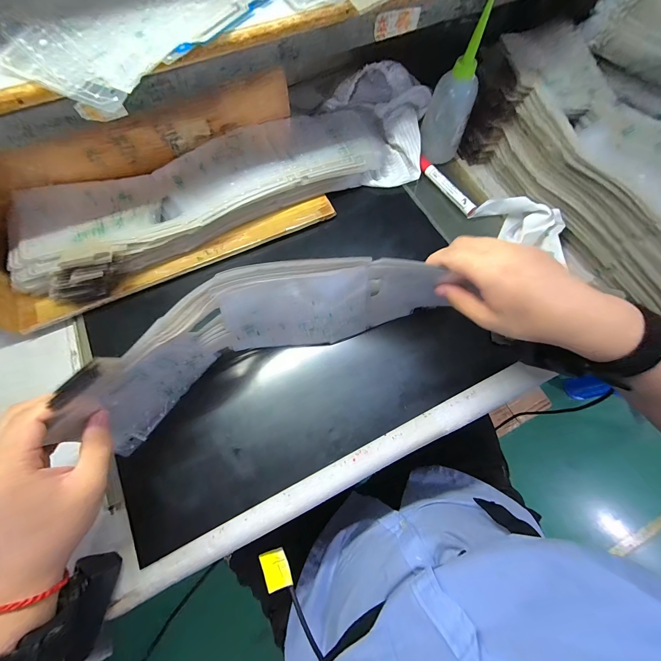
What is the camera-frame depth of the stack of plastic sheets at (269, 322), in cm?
29.2
